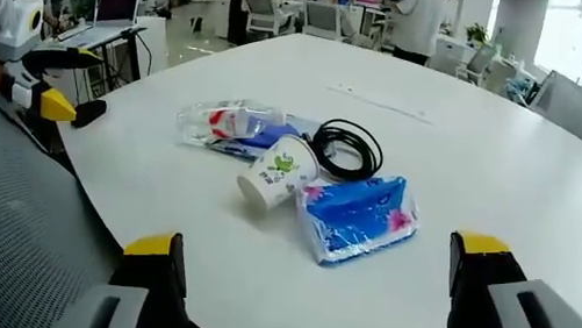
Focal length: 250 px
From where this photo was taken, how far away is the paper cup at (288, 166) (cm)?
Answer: 27.5 cm
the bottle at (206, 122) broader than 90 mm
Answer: No
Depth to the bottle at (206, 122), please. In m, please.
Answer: 0.355 m
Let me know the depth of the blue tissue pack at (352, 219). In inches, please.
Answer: 10.3 in
